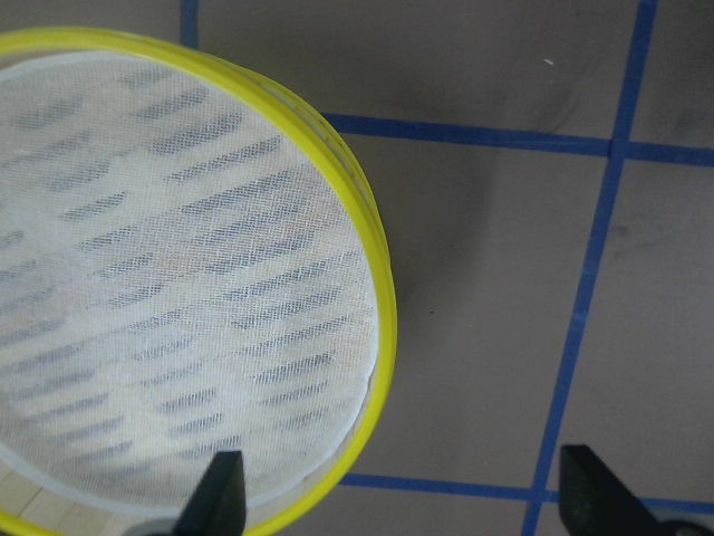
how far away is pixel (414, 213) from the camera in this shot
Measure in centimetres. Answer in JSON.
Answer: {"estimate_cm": 30.4}
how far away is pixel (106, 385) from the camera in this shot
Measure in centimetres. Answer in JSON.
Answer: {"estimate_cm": 24.1}
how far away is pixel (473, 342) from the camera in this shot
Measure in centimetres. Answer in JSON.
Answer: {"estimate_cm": 32.8}
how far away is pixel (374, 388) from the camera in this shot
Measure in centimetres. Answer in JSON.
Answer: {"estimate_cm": 20.1}
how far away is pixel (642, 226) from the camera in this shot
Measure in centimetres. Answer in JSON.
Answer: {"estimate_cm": 30.4}
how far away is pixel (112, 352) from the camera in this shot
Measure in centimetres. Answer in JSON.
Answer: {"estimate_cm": 23.7}
